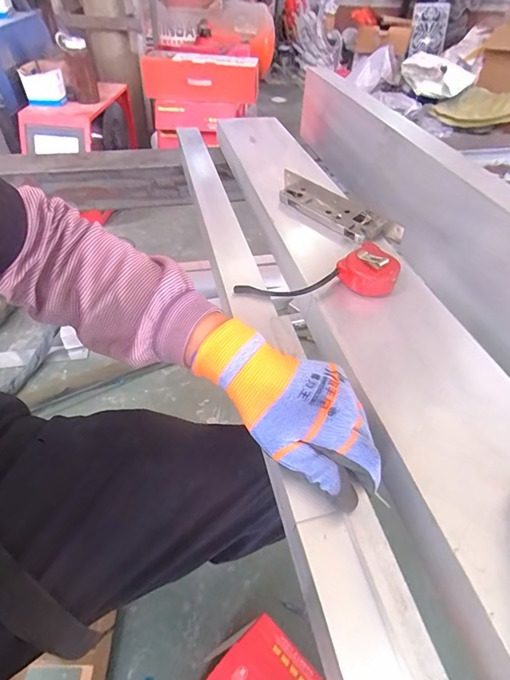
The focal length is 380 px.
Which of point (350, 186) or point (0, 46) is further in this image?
point (0, 46)

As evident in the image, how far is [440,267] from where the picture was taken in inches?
20.85

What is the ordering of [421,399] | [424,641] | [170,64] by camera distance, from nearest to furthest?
[424,641] < [421,399] < [170,64]

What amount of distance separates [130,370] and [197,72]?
1431 millimetres

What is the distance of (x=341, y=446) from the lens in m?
0.26

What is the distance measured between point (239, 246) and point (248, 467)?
0.29m

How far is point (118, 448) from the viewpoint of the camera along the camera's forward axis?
40.1cm

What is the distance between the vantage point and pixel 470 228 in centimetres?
46.1

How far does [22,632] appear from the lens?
298mm

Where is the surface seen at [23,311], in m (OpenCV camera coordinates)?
(-0.727, -0.088, 1.191)

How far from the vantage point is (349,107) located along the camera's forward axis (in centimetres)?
74.6

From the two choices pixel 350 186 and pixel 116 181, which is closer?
pixel 350 186

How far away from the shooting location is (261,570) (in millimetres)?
722

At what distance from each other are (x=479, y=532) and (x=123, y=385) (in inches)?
35.25

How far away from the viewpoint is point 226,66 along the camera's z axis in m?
1.64

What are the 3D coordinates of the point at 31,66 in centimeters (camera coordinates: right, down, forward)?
(-83.6, -102.2, 141.7)

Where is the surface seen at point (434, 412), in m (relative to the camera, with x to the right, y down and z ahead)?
(0.162, 0.065, 0.341)

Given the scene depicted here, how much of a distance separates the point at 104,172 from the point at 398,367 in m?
0.77

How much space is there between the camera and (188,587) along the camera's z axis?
0.70 m

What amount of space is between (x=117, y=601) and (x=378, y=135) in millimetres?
747

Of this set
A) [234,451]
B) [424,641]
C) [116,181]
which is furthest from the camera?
[116,181]

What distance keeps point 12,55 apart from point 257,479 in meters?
1.83

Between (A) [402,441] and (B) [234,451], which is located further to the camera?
(B) [234,451]
